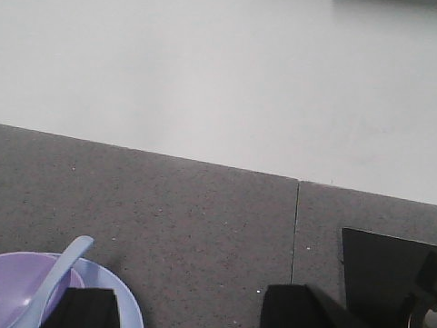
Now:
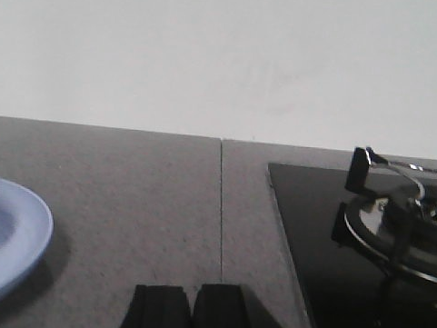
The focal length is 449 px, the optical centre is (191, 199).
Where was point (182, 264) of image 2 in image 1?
out of view
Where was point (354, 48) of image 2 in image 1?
out of view
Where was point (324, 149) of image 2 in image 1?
[404, 202]
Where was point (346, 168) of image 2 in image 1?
[422, 237]
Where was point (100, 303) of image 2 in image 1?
out of view
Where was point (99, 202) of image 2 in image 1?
[181, 278]
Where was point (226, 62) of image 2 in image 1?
[312, 115]
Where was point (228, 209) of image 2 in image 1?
hidden
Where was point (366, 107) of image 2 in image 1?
out of view
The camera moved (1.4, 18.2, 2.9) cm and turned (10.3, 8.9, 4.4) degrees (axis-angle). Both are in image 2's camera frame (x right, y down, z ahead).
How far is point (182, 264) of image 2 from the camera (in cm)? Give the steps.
Match in image 1: out of view, so can't triangulate
Depth ≈ 36.1 cm
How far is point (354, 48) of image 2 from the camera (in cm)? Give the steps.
Match in image 1: out of view, so can't triangulate
Depth ≈ 60.9 cm
